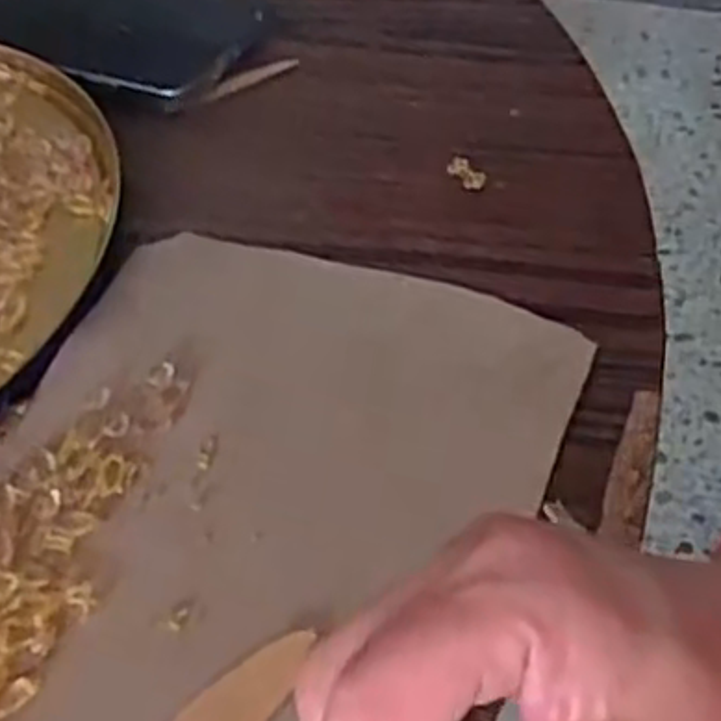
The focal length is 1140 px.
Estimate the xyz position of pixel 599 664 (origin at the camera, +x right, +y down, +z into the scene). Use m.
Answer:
(0.047, 0.059, 0.230)

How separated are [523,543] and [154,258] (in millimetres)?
267

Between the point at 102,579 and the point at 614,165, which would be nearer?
the point at 102,579

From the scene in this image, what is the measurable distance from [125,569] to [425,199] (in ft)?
0.64

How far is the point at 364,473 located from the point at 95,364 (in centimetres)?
11.4

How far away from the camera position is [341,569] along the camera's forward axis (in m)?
0.37

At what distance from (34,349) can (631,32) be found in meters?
1.35

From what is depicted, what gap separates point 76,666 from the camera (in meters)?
0.36

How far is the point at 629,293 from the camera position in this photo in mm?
430

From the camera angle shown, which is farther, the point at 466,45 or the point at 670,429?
the point at 670,429

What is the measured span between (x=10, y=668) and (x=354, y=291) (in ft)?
0.59

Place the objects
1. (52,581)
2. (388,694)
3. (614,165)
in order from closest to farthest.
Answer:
(388,694)
(52,581)
(614,165)

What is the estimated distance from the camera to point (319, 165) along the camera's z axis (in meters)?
0.49

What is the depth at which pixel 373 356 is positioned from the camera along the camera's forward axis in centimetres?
42.2

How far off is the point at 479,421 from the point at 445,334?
1.58 inches

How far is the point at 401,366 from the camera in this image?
1.371ft

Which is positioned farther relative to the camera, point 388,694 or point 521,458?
point 521,458

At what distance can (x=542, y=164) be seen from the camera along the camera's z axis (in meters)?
0.48

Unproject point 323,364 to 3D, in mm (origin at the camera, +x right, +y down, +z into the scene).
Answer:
(-14, 1, 419)

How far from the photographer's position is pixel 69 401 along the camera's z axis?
16.46 inches

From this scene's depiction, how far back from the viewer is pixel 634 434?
0.39m

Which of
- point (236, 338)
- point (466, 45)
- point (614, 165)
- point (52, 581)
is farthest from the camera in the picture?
point (466, 45)

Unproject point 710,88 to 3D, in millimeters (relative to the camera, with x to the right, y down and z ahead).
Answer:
(482, -374, 1532)
